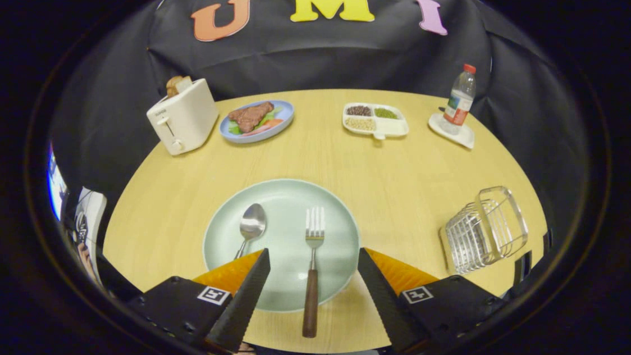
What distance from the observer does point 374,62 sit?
59.0 centimetres

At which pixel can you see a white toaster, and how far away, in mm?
[182, 115], 292 mm

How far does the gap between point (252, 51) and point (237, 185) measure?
0.668 m

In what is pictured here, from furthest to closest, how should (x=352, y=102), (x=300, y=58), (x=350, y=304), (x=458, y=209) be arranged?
(x=300, y=58)
(x=352, y=102)
(x=458, y=209)
(x=350, y=304)

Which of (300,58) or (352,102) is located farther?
(300,58)

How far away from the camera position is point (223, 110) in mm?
558

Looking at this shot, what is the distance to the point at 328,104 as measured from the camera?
53.5cm

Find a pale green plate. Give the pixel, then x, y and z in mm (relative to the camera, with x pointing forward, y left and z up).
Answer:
[292,202], at (263, 34, -42)

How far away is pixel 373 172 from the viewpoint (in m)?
0.312

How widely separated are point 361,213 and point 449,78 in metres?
0.943

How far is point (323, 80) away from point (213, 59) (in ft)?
1.710

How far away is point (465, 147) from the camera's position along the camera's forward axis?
1.115 feet

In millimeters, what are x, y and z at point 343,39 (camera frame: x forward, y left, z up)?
(508, -108, 640)

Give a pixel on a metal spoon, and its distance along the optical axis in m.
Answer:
(251, 226), 0.231 m

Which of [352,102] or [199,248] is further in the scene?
[352,102]

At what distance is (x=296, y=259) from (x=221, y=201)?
0.170 m

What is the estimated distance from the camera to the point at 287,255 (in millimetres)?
208

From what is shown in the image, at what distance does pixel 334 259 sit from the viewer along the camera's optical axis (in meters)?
0.198

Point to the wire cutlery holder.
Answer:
(483,230)

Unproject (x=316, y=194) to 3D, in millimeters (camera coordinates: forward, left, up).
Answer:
(257, -2, -28)

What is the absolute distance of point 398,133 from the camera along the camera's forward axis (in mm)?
366

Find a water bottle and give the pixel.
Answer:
[459,100]

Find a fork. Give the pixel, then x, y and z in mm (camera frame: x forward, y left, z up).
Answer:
(312, 272), at (183, 4, -127)
